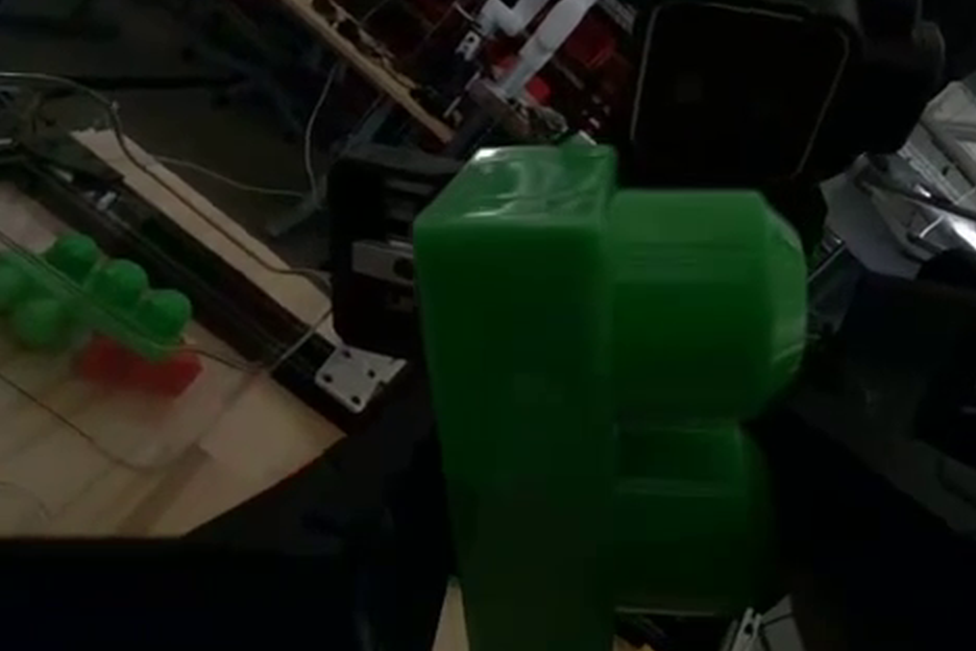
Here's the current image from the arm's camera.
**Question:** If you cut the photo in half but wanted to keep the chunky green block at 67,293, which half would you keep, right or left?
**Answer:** left

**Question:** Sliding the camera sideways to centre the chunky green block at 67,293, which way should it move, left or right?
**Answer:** left

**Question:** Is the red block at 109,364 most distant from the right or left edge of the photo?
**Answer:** right

